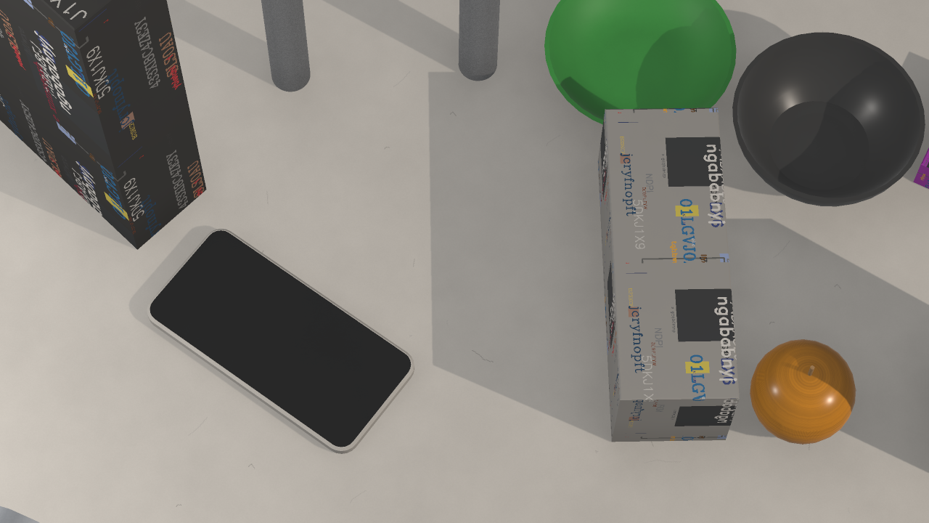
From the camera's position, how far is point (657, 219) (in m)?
1.355

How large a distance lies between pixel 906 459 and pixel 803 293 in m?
0.122

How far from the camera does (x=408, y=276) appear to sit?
1.416m

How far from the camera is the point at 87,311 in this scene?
1.404 m

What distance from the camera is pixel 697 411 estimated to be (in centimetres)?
132.7

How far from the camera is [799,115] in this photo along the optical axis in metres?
1.461

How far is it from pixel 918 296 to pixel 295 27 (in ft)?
1.380

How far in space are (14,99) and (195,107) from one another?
0.419 feet

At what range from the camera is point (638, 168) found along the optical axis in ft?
4.490

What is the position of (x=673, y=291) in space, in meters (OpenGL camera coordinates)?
(0.123, -0.018, -1.335)

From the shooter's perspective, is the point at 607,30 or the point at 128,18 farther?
the point at 607,30

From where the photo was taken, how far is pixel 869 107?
1455 mm

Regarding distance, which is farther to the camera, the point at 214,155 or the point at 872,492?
the point at 214,155

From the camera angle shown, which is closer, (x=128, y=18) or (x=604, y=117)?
(x=128, y=18)

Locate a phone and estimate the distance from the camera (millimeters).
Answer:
(281, 341), 1388 millimeters

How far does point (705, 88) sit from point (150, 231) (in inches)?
14.35

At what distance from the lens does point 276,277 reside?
55.35 inches

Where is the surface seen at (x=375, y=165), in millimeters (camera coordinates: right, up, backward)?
(-57, 61, -1448)
